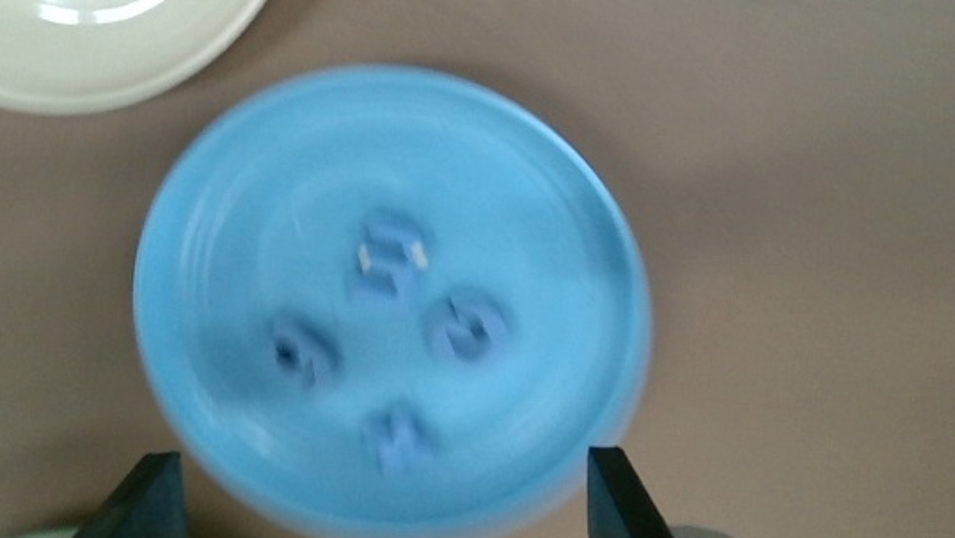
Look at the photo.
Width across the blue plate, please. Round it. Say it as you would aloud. Twenty centimetres
